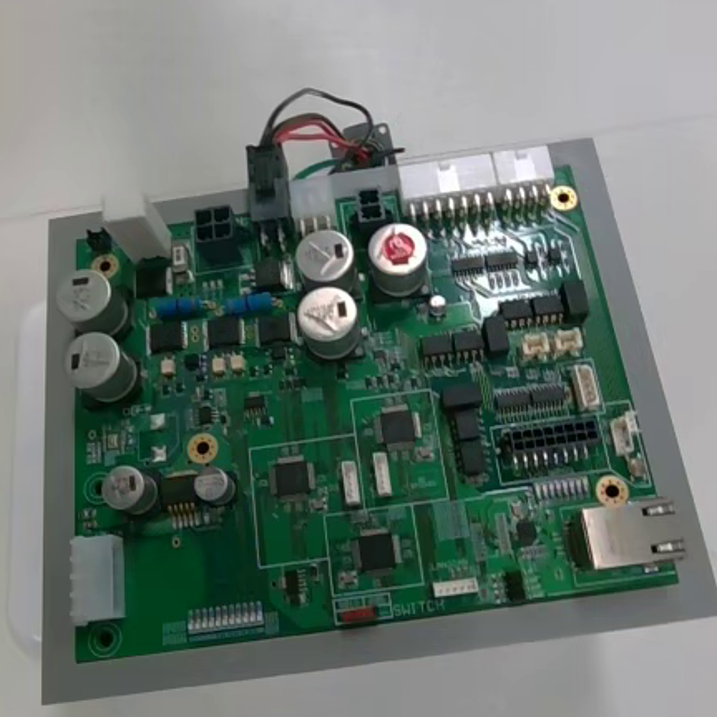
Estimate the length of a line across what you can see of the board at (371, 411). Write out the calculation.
True span ≈ 16.9 cm
Edge pixels: (75, 450), (627, 379)
Span in pixels = √((627 - 75)² + (450 - 379)²) = 557 px
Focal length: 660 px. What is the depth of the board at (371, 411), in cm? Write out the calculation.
Depth = focal length × true span / span in pixels = 660 × 16.9 / 557 = 20.0 cm
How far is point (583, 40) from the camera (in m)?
0.417
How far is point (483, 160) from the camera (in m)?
0.210
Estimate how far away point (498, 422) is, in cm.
19.4
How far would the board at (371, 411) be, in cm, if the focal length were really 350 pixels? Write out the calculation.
Depth = focal length × true span / span in pixels = 350 × 16.9 / 557 = 10.6 cm
